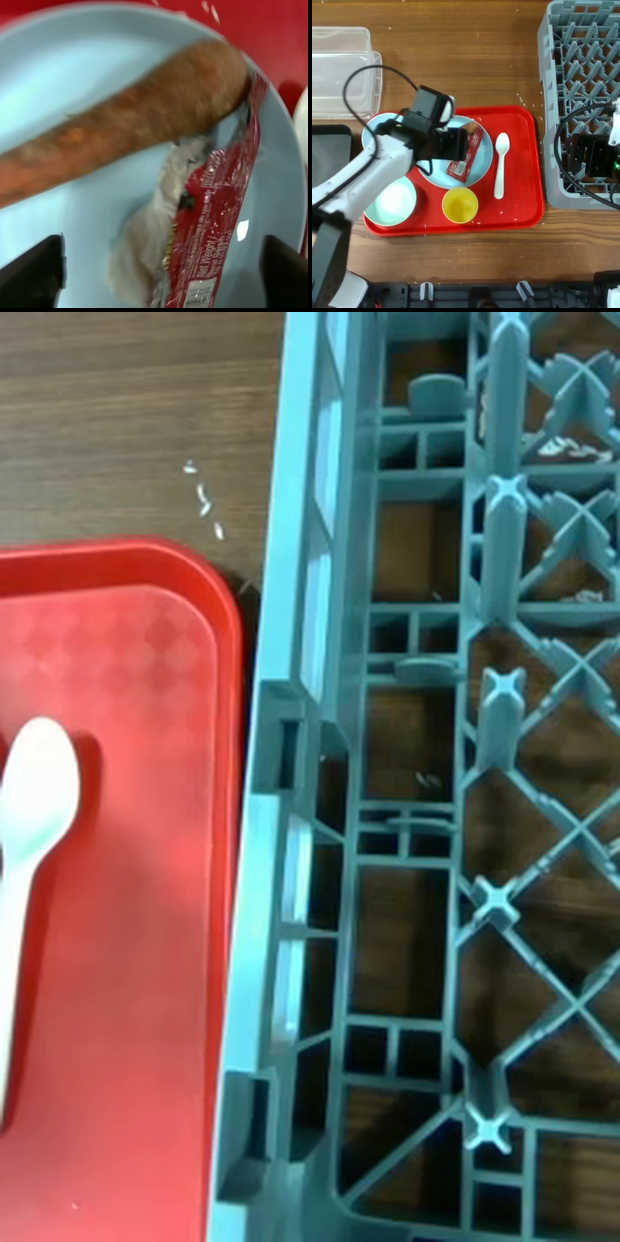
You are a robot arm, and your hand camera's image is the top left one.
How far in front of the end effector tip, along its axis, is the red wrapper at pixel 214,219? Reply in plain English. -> Ignoring sideways offset, the red wrapper at pixel 214,219 is ahead of the fingertips along the tool axis by 0.021 m.
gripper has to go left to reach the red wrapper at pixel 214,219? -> no
